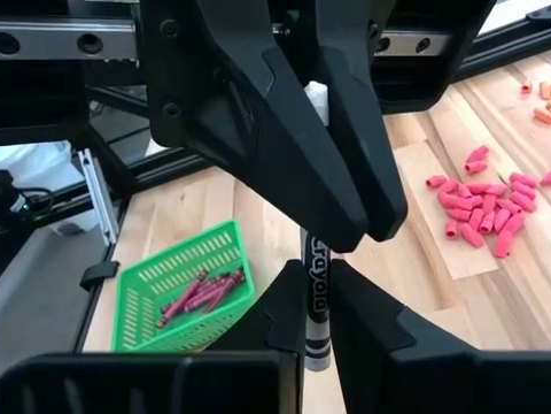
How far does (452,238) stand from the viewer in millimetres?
367

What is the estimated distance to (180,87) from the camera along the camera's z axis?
0.12m

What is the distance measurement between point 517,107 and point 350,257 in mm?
291

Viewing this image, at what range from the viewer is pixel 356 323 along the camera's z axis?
75 mm

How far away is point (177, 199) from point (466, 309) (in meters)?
0.44

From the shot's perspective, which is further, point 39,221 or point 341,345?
point 39,221

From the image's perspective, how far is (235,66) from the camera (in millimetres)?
89

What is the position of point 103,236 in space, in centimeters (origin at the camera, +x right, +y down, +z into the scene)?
(-26.3, 4.5, 57.7)

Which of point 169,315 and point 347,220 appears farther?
point 169,315

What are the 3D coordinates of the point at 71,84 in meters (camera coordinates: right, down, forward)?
(-0.069, -0.042, 0.128)

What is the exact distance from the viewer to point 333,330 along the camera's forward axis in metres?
0.10

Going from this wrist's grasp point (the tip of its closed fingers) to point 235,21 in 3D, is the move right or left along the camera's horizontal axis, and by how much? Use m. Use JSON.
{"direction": "left", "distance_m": 0.024}

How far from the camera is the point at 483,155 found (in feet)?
1.36

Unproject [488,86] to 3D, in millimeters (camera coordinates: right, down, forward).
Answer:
(293, -165, 501)

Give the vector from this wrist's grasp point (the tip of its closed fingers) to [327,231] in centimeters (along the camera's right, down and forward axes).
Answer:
(-0.2, -1.3, -2.3)

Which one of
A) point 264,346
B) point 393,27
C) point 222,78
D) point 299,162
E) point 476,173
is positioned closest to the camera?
point 264,346

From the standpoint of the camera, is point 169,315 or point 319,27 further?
point 169,315

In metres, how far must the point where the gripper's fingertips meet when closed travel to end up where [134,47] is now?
0.09

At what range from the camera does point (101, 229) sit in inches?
22.66

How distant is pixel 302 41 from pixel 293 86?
0.03 metres

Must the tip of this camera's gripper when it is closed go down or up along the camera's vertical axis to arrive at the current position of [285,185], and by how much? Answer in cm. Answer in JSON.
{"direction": "up", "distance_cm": 2.4}

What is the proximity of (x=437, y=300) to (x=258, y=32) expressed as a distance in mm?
309

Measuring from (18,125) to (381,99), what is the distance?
13.7cm

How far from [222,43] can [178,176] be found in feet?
1.87

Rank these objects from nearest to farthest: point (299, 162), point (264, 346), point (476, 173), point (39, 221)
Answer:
point (264, 346)
point (299, 162)
point (476, 173)
point (39, 221)

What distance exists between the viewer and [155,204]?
0.61m

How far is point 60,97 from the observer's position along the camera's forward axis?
0.13 metres
